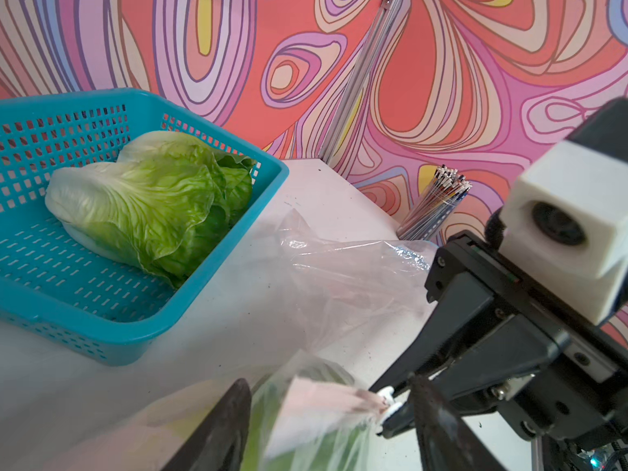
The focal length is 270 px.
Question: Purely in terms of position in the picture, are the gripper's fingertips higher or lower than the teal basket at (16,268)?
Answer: Lower.

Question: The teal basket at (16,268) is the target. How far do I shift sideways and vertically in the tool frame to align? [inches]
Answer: Left: 12.0 inches, then down: 2.2 inches.

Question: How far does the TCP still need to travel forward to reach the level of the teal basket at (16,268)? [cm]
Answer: 16.2 centimeters.

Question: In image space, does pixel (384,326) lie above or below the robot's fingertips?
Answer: Above.

